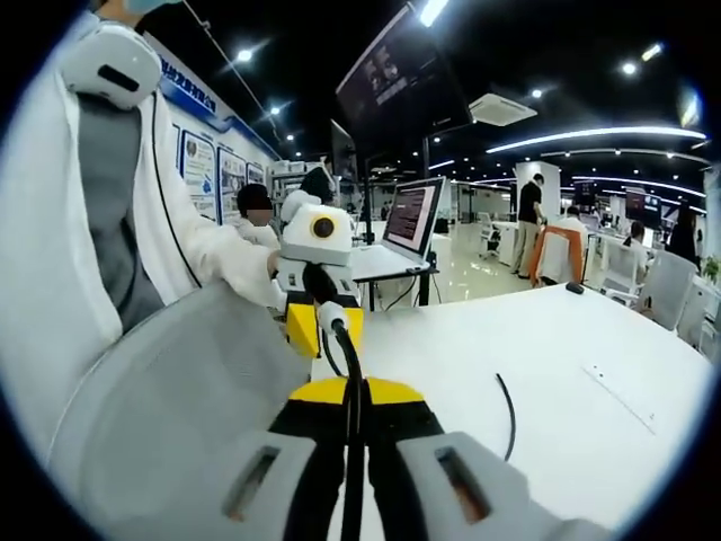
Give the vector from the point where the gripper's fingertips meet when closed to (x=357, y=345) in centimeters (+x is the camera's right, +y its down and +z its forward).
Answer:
(-0.7, -0.6, 4.8)

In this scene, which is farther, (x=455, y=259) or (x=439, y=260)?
(x=455, y=259)

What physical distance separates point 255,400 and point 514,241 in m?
4.104

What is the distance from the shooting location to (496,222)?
3921mm

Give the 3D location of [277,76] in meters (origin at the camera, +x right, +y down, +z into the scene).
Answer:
(-1.000, -2.345, 1.996)

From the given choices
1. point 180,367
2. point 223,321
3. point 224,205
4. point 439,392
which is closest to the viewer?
point 180,367

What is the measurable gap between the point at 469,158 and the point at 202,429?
5914 millimetres

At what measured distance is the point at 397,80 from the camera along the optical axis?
48.7 cm

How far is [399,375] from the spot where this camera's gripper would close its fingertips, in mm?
337

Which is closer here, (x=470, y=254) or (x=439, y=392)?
(x=439, y=392)

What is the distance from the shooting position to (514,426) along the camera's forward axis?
0.830 feet

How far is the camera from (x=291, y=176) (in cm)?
421.9

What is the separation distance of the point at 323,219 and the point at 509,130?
16.126 ft

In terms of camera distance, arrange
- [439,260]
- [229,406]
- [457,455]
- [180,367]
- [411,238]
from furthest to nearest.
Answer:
[439,260] > [411,238] > [229,406] > [180,367] > [457,455]

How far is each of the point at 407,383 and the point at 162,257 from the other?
1.492ft

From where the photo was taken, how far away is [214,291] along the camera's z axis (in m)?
0.301

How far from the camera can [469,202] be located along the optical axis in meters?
4.872

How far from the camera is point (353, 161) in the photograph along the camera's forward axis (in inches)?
62.18

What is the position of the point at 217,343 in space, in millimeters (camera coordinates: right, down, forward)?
(-193, 97, 269)

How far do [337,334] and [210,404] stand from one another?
0.204 meters

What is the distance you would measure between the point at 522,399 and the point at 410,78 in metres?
0.751

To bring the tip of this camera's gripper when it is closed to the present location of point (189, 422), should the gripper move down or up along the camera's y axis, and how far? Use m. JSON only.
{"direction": "down", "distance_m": 0.101}

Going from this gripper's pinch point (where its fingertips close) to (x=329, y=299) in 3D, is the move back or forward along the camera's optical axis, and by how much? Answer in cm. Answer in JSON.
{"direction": "forward", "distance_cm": 10.0}

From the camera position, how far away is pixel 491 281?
302.9 centimetres

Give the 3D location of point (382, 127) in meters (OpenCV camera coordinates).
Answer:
(0.070, -0.466, 0.669)

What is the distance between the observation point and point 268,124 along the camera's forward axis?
3334 millimetres

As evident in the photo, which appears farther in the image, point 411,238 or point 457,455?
point 411,238
